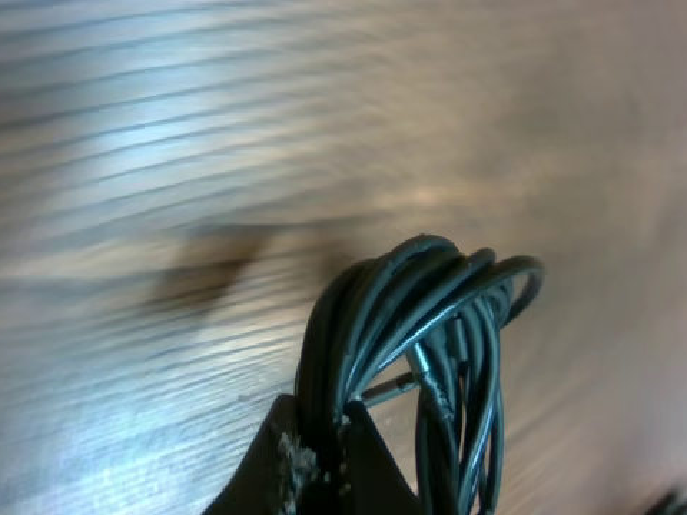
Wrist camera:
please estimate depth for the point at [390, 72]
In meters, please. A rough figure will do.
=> It's 0.18 meters away.
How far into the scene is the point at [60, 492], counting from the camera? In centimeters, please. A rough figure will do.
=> Depth: 16 centimeters.
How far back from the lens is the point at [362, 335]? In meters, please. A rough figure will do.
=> It's about 0.10 meters away.
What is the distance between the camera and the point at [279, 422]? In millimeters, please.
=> Somewhere near 79 millimeters.
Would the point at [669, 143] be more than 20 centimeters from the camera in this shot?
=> Yes
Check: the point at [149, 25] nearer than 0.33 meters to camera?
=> Yes
